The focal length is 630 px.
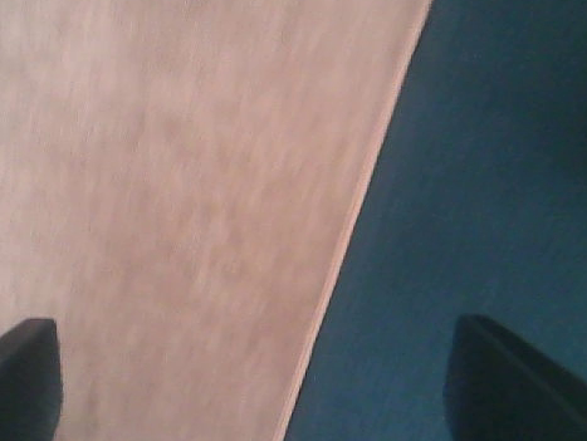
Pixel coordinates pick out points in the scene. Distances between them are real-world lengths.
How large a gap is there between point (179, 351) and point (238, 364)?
0.103 feet

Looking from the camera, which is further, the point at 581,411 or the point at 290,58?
the point at 290,58

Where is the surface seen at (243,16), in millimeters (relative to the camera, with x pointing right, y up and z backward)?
(-23, 94, -287)

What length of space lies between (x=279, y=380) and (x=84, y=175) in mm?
142

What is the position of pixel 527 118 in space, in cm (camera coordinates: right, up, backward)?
(10.1, 4.4, -28.0)

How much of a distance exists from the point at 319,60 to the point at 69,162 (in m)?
0.14

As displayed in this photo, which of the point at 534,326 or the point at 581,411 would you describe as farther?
the point at 534,326

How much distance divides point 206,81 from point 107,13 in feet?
0.19

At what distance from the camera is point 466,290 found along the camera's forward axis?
0.30 m

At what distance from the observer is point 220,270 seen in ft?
1.02

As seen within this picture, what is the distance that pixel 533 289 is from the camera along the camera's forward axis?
0.29 meters

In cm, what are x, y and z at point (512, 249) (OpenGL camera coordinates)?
(9.7, -1.3, -29.1)

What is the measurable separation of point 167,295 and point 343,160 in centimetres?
11.2

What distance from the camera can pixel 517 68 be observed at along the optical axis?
277 millimetres

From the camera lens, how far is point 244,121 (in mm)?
296

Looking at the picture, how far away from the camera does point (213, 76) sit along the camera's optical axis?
0.29 metres

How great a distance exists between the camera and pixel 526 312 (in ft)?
0.97

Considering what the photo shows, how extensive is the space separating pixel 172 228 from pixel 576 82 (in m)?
0.19

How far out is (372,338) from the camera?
0.31 meters

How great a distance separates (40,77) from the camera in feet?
1.00

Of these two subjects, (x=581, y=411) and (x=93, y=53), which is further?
(x=93, y=53)
